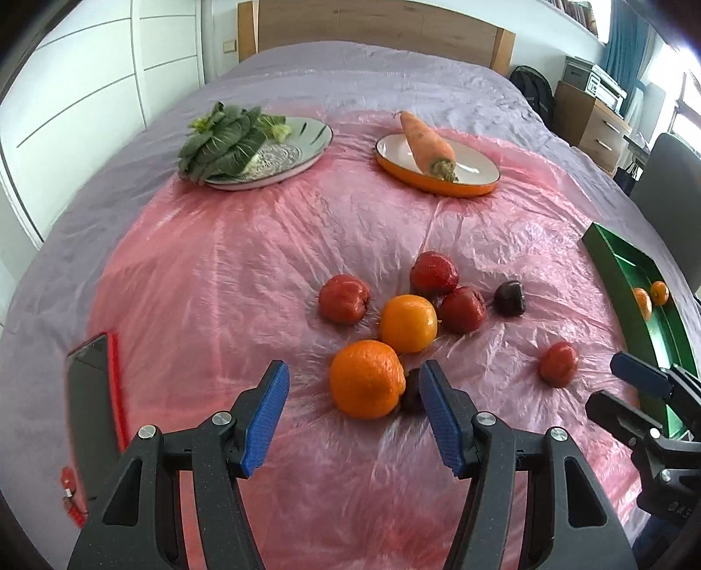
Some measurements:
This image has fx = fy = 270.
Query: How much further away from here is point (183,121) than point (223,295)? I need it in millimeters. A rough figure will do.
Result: 232 millimeters
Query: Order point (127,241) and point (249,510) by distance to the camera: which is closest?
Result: point (249,510)
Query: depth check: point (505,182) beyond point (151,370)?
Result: yes
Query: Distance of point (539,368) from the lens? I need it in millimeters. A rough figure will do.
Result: 154 millimeters
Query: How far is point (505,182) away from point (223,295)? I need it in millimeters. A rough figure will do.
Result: 375 millimeters
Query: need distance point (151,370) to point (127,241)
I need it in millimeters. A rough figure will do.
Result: 146 millimeters
